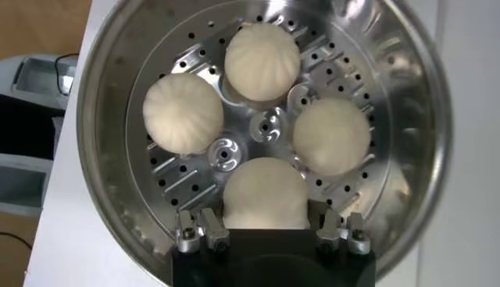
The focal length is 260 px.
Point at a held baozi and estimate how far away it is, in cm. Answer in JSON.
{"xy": [266, 194], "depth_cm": 21.8}
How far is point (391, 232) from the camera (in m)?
0.20
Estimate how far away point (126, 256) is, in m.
0.38
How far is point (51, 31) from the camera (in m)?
1.12
